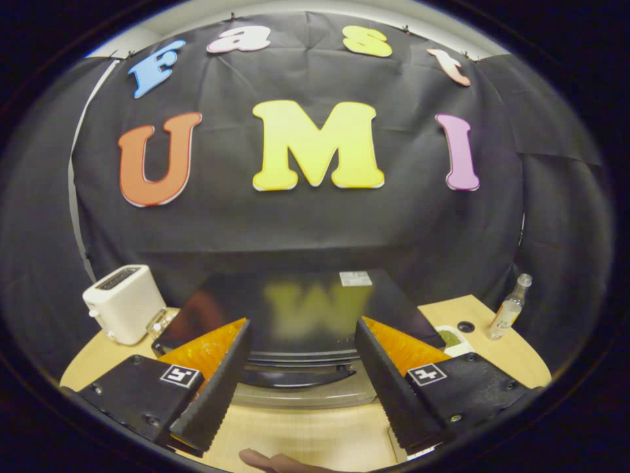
Q: Depth estimate for the point at (232,179), please.
(a) 499mm
(b) 89mm
(c) 159mm
(d) 281mm
A: a
Q: Find the real distance, not the image one, between the point at (476,304) and the point at (232,179).
(a) 497mm
(b) 828mm
A: b
Q: Range to the point at (476,304)?
(a) 475mm
(b) 1000mm
A: a
Q: I'd like the distance from the camera to the point at (260,245).
(a) 542mm
(b) 199mm
(c) 328mm
A: a
Q: Judging from the image, how far is the point at (409,178) from the point at (260,245)?
(a) 469mm
(b) 702mm
(c) 1053mm
(d) 1577mm
A: a
Q: How far is the point at (394,137) from where the picture was taken?
(a) 2509mm
(b) 521mm
(c) 1143mm
A: b
Q: Estimate how far from the lens the point at (409,178) is.
(a) 543mm
(b) 273mm
A: a
